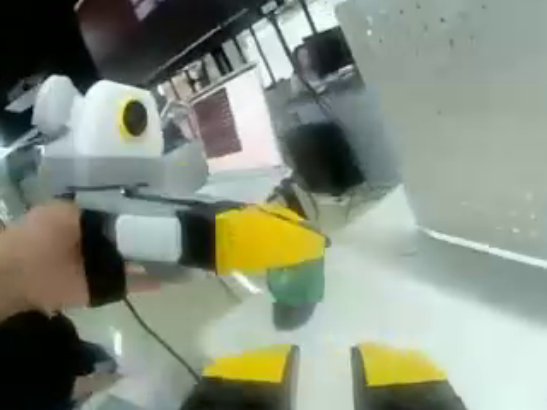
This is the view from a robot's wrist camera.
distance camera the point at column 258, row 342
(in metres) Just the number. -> 0.502
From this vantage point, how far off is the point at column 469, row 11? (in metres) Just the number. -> 0.267
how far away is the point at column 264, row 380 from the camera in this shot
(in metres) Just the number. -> 0.082
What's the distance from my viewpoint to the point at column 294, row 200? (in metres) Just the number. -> 0.954
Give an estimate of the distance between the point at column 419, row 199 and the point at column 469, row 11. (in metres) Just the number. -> 0.297
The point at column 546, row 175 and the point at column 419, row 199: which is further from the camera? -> point at column 419, row 199
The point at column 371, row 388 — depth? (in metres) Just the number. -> 0.083
